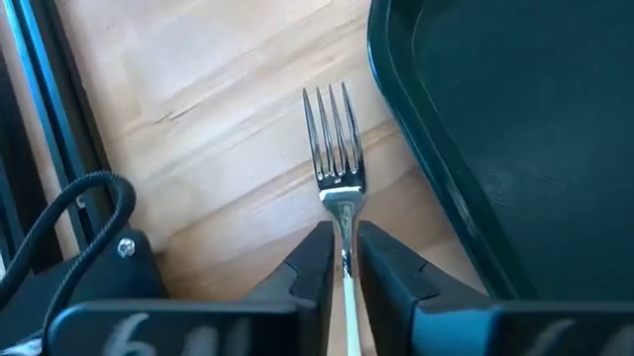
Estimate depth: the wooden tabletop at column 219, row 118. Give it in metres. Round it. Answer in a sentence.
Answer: The depth of the wooden tabletop at column 219, row 118 is 0.19 m.
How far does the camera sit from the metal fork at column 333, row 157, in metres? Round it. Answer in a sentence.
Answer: The camera is separated from the metal fork at column 333, row 157 by 0.17 m.
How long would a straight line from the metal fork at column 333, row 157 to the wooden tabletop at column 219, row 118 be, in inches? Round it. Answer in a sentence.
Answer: The direct distance between the metal fork at column 333, row 157 and the wooden tabletop at column 219, row 118 works out to 3 in.
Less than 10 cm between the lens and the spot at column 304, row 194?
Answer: nope
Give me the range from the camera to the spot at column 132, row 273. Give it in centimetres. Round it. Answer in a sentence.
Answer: Looking through the camera, the spot at column 132, row 273 is about 17 cm away.
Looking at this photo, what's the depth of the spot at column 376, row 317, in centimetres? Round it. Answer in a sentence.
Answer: The spot at column 376, row 317 has a depth from the camera of 8 cm.
